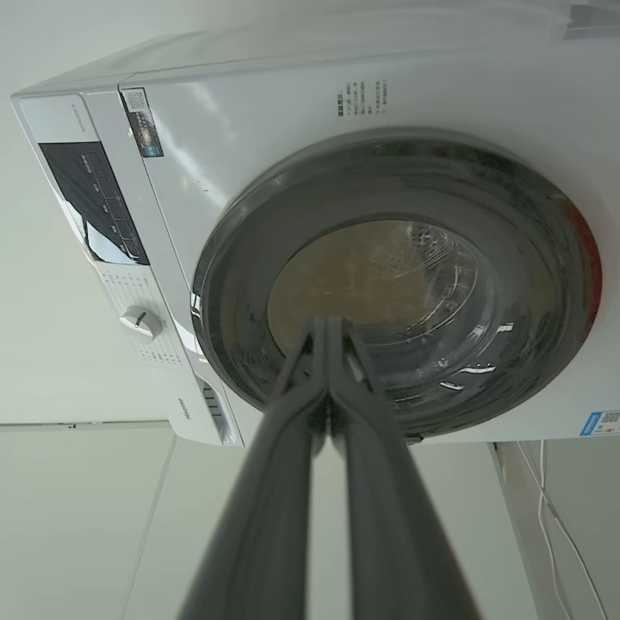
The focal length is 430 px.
Prompt: checking depth order, the dark control panel at (x=92, y=207) or the knob at (x=142, y=321) nearer the camera?
Response: dark control panel

Prompt: Check the length of the dark control panel at (x=92, y=207). (Unit: inches) Just the number.
Response: 5.8

